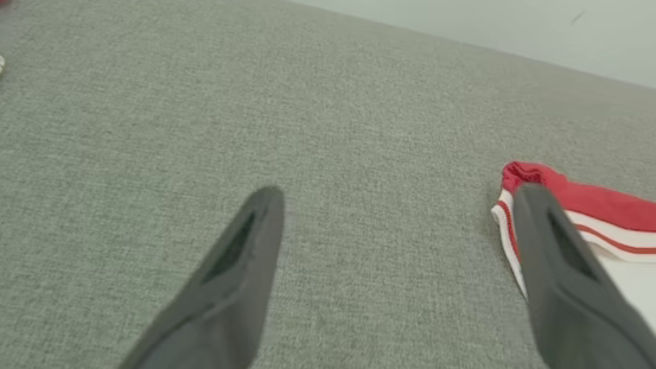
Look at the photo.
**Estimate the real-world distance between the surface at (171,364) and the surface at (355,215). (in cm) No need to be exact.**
Looks like 16 centimeters.

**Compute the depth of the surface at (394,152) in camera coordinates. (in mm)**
Around 271 millimeters.

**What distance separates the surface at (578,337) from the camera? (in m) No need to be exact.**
Looks like 0.07 meters.

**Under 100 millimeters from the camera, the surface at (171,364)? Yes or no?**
Yes.

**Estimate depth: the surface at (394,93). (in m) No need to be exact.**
0.32 meters or so.

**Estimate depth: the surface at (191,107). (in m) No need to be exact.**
Estimated at 0.27 meters.

